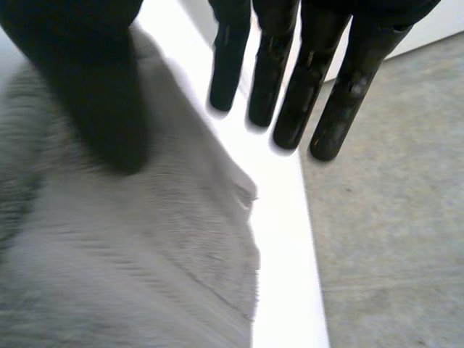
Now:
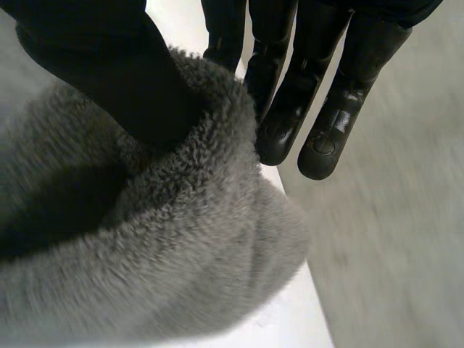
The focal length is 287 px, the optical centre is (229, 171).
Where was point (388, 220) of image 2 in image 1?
out of view
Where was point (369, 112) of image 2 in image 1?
[436, 233]
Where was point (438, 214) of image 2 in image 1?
out of view
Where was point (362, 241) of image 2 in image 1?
out of view
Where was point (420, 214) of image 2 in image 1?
out of view
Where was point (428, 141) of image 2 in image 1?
out of view
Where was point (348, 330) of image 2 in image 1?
out of view
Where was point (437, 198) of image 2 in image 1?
out of view
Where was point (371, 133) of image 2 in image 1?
[438, 258]
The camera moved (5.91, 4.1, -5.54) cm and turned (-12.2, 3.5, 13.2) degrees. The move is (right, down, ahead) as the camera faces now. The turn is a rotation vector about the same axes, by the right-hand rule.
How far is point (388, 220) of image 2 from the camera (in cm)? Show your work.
In image 1: out of view, so can't triangulate
Depth by eye ≈ 56.6 cm
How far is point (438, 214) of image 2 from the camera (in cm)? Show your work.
In image 1: out of view, so can't triangulate
Depth by eye ≈ 52.6 cm
